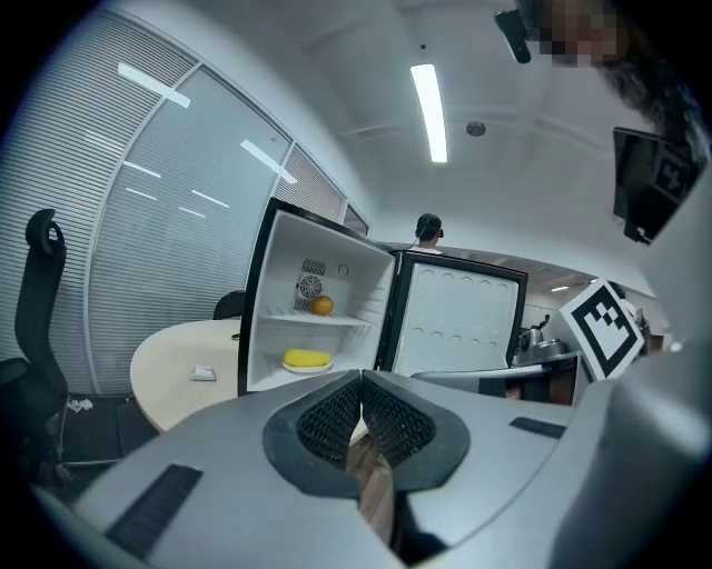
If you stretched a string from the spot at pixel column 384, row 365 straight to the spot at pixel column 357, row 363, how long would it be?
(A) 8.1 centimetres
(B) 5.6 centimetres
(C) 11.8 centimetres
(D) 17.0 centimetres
(C)
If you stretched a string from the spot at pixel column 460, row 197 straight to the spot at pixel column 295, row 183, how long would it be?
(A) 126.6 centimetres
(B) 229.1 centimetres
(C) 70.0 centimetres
(B)
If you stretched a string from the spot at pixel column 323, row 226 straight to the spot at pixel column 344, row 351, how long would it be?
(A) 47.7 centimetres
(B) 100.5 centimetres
(A)
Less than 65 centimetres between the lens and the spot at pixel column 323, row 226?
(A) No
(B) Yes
(B)
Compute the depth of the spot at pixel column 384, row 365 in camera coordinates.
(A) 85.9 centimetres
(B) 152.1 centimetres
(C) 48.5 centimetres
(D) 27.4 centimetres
(C)
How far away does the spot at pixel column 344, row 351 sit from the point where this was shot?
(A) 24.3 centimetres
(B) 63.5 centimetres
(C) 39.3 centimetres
(B)
